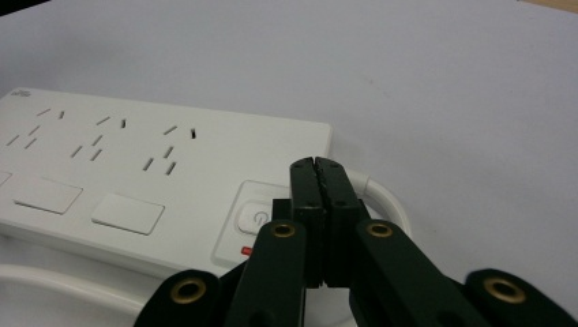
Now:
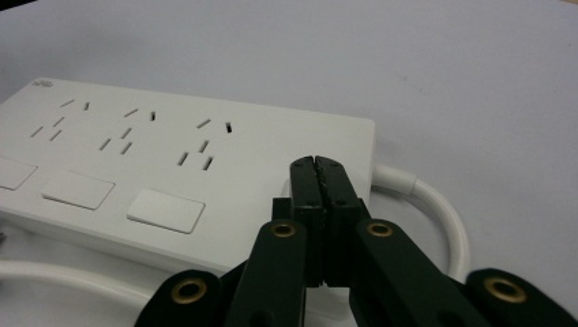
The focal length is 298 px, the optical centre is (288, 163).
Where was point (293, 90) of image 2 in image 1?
[264, 95]
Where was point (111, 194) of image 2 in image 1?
[78, 199]
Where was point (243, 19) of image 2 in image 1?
[221, 25]
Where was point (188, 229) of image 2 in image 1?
[148, 231]
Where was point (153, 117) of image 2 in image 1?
[123, 125]
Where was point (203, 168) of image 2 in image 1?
[166, 173]
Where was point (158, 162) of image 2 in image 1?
[125, 168]
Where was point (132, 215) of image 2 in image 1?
[97, 219]
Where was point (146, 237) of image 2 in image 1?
[108, 239]
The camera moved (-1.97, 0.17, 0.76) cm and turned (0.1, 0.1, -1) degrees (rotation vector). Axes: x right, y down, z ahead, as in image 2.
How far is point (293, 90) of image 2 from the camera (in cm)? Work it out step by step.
Match in image 1: (264, 95)
Lens distortion: small
With the camera's turn undone = (264, 95) rotated by (-0.1, -0.1, 1) degrees = (265, 95)
Shift in x = 265 - 293 = -28 px
Pixels from centre = 265 - 288 = -23 px
Depth = (focal length * move right - pixels from centre * move ahead) / shift = (298 * (-1.97) - (-23) * 0.76) / (-28) = (-587.06 - (-17.48)) / (-28) = -569.58 / (-28) = 20.3 cm
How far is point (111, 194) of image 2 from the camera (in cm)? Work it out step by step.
Match in image 1: (78, 199)
Lens distortion: small
With the camera's turn undone = (78, 199) rotated by (-0.1, -0.1, 1) degrees = (77, 196)
Shift in x = 77 - 111 = -34 px
Pixels from centre = 77 - 288 = -211 px
Depth = (focal length * move right - pixels from centre * move ahead) / shift = (298 * (-1.97) - (-211) * 0.76) / (-34) = (-587.06 - (-160.36)) / (-34) = -426.7 / (-34) = 12.5 cm
